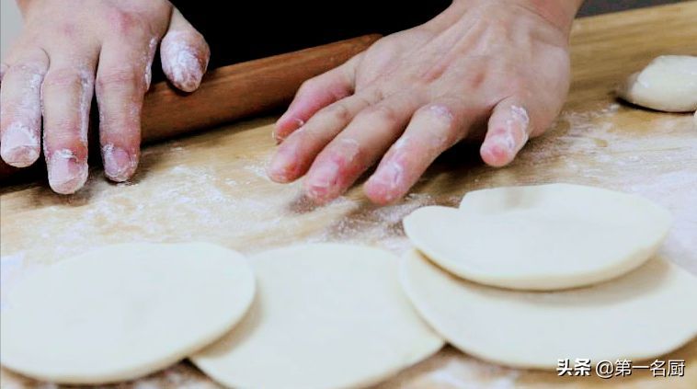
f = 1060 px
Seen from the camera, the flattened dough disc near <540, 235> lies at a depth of 384 mm.
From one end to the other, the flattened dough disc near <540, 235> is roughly 93 mm.
